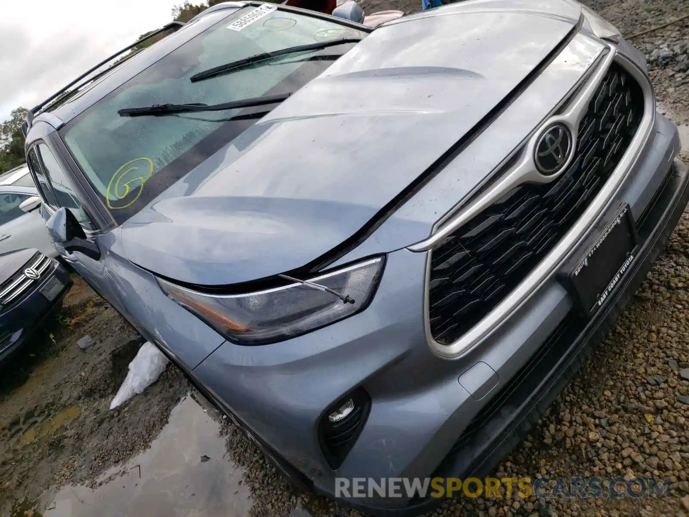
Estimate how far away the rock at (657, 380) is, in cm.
172.7
